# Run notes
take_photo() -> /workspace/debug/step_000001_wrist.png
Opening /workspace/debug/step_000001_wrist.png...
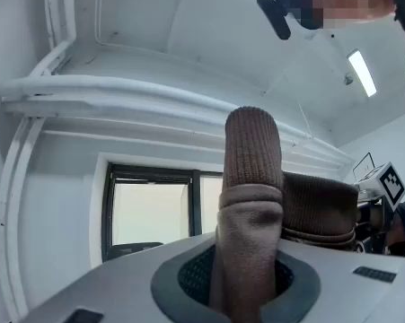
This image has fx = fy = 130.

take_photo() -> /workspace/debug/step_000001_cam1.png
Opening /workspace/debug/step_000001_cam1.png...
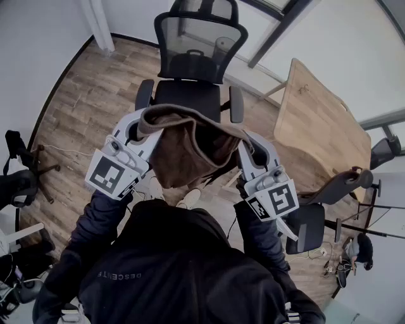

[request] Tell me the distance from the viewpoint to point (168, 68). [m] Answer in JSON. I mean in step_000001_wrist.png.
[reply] {"result_m": 1.56}
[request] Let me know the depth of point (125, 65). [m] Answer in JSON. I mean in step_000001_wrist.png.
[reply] {"result_m": 1.36}
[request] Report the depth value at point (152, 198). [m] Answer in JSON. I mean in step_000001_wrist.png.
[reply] {"result_m": 1.39}
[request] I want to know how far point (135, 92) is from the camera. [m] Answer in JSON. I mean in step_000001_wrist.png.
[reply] {"result_m": 0.77}
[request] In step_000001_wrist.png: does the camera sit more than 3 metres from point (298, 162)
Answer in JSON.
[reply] {"result": false}
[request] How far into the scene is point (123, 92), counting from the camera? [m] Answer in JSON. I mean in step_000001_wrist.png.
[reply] {"result_m": 0.75}
